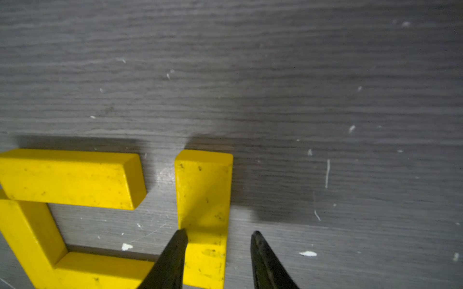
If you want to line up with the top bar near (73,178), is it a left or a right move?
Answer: left
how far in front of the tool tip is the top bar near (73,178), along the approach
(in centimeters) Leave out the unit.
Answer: 1.2
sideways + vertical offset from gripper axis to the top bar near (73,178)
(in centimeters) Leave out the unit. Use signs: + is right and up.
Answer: (-8.8, 3.1)
